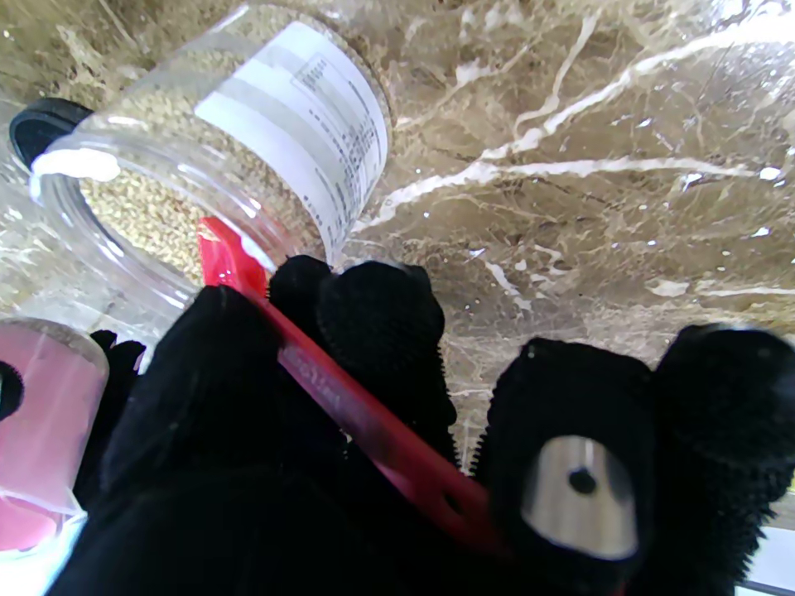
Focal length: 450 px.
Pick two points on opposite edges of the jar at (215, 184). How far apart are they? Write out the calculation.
Real span ≈ 12.3 cm
Edge pixels: (99, 271), (370, 69)
Span in the image = √((370 − 99)² + (271 − 69)²) = 338 px
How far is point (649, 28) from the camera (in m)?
0.131
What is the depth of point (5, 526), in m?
0.167
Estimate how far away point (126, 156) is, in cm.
11.1
